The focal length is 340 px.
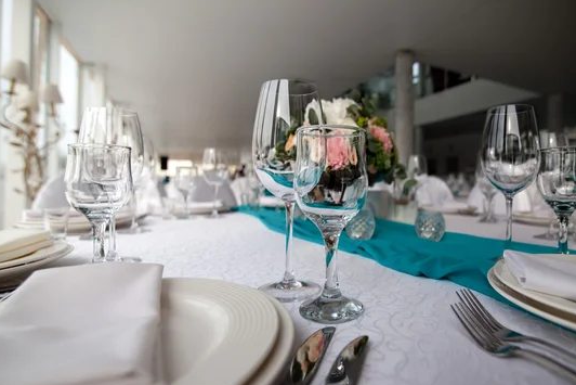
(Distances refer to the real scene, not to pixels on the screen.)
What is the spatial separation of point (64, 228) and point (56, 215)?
0.15 feet

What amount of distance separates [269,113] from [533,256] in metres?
0.45

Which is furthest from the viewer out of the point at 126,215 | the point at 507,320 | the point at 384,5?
the point at 384,5

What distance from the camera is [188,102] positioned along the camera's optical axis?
11.3 meters

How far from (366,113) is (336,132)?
539 millimetres

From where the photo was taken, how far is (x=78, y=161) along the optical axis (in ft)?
1.93

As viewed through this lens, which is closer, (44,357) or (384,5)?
(44,357)

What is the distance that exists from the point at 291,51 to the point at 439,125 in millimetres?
11152

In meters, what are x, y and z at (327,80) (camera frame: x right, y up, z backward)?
(0.95, 2.67, -8.25)

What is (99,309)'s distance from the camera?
1.04ft

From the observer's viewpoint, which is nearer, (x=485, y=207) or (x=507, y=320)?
(x=507, y=320)

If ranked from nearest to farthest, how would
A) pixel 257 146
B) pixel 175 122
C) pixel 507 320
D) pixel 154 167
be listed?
1. pixel 507 320
2. pixel 257 146
3. pixel 154 167
4. pixel 175 122

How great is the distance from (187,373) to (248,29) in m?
6.05

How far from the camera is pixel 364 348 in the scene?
0.33m

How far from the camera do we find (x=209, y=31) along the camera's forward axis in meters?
5.66

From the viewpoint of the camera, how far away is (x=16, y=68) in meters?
3.09

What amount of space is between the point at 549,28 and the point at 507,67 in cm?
184

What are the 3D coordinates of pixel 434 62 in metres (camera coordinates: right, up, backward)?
(3.10, 2.74, -7.21)

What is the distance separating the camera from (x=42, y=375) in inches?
8.4

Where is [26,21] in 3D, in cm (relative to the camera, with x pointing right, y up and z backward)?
(-308, 202, -417)

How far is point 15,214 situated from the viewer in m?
4.33

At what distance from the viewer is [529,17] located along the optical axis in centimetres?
554

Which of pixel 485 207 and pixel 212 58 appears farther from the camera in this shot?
pixel 212 58
